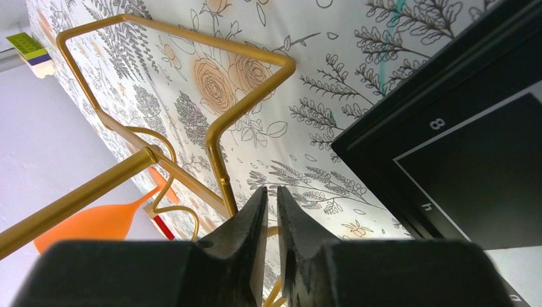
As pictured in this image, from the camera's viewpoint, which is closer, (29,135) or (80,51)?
(80,51)

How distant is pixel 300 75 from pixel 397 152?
0.054 metres

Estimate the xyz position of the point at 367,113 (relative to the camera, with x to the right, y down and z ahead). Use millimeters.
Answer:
(27, -12, 79)

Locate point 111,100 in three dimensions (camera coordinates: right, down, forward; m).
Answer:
(-0.212, -0.073, 0.359)

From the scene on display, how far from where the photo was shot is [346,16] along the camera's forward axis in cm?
8.7

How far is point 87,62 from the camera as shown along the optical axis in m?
0.336

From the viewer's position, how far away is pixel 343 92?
0.345 feet

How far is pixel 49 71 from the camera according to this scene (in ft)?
1.697

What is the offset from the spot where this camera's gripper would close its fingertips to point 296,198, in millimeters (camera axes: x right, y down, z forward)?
(16, 8, 27)

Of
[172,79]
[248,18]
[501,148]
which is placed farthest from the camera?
[172,79]

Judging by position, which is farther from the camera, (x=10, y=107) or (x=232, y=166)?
(x=10, y=107)

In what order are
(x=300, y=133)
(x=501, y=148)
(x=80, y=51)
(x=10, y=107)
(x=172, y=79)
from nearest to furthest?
(x=501, y=148), (x=300, y=133), (x=172, y=79), (x=80, y=51), (x=10, y=107)

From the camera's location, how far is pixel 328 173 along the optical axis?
5.51 inches

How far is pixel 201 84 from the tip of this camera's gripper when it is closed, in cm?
8.3

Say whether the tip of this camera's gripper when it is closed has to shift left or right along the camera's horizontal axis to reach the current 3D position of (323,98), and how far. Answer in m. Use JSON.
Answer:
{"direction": "right", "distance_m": 0.021}

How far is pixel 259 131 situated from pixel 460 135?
109mm

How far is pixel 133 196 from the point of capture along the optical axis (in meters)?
0.768

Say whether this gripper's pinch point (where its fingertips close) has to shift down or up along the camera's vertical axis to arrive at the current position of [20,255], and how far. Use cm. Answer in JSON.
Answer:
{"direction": "down", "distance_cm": 20.1}

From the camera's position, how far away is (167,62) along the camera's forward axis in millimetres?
189

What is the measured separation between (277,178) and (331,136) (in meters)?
0.064

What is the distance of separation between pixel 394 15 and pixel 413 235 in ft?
0.232

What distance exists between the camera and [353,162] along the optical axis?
0.093 m

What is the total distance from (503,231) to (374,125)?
4.4 cm

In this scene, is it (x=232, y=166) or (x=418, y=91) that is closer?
(x=418, y=91)

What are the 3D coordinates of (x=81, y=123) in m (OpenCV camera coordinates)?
(-0.485, -0.083, 0.690)

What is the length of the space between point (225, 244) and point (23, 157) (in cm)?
78.6

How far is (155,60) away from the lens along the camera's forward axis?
0.201 metres
